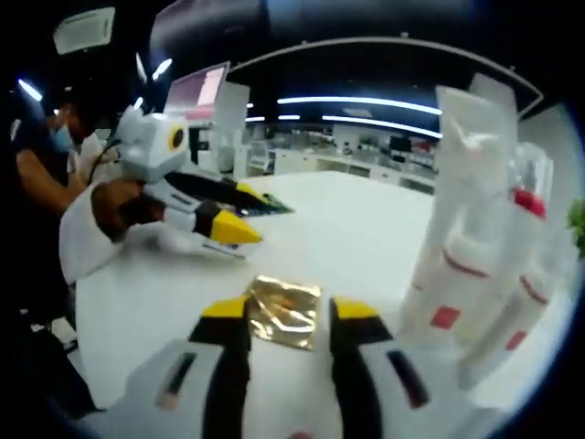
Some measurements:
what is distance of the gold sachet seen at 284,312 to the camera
approximately 5.3 inches
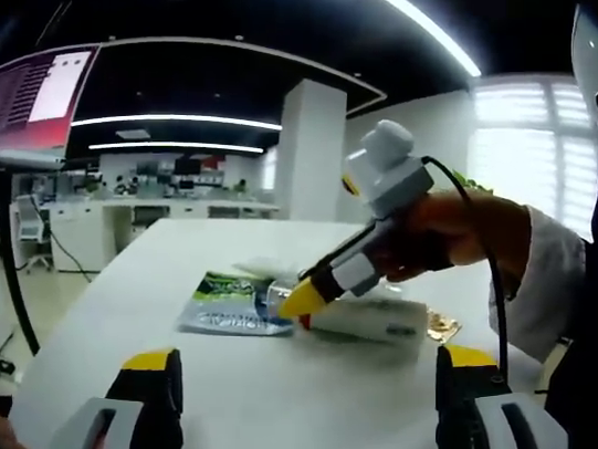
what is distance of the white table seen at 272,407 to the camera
approximately 4.7 inches
